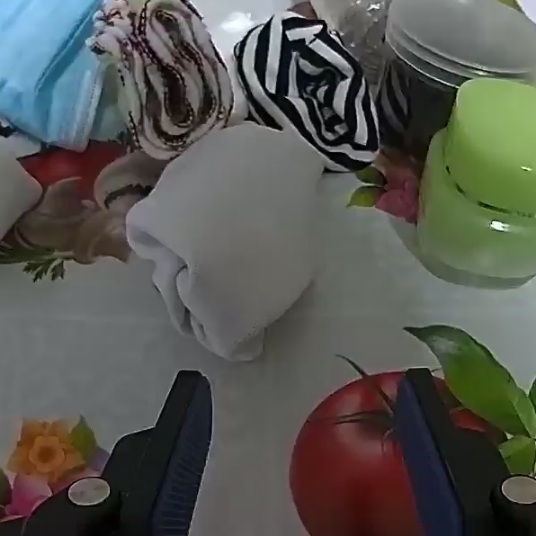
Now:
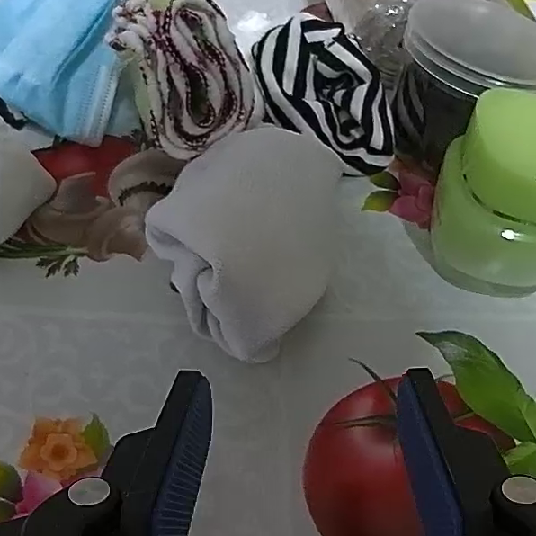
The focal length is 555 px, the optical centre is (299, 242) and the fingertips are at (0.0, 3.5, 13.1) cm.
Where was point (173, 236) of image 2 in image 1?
[152, 236]
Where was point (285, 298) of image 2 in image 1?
[266, 295]
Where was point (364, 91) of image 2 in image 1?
[347, 86]
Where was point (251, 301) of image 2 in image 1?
[229, 299]
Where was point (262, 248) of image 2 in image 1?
[241, 246]
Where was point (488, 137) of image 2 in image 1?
[470, 127]
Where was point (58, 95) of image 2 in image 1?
[43, 101]
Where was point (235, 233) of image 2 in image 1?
[213, 231]
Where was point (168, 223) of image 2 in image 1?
[147, 223]
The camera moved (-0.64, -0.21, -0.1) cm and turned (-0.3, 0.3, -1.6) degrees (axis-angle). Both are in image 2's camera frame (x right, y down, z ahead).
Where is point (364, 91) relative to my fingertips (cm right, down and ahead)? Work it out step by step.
Match in image 1: (347, 86)
Lens distortion: too large to triangulate
Depth ≈ 21.5 cm
Right of the camera ≈ 2.6 cm
Down from the camera ≈ -6.0 cm
From the fingertips = (right, down, depth) - fingertips = (2.6, -6.0, 21.5) - (0.0, 3.5, 13.1) = (2.6, -9.5, 8.4) cm
If I closed now, would that point be between the fingertips? no
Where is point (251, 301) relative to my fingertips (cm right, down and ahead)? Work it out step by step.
Match in image 1: (229, 299)
Lens distortion: small
Without the rotation = (229, 299) rotated by (0.3, -0.3, 1.6) degrees = (225, 294)
Shift in x = 225 - 251 = -26 px
Pixels from centre = 225 - 299 = -74 px
Depth = (focal length * move right - pixels from centre * move ahead) / shift = (555 * (-0.64) - (-74) * (-0.1)) / (-26) = (-355.2 - 7.4) / (-26) = -362.6 / (-26) = 13.9 cm
Right of the camera = (x - centre x) * depth / focal length = (251 - 299) * 13.9 / 555 = -1.2 cm
Down from the camera = (y - centre y) * depth / focal length = (301 - 242) * 13.9 / 555 = 1.5 cm
From the fingertips = (right, down, depth) - fingertips = (-1.2, 1.5, 13.9) - (0.0, 3.5, 13.1) = (-1.2, -2.0, 0.8) cm
If I closed now, would that point be between the fingertips? maybe
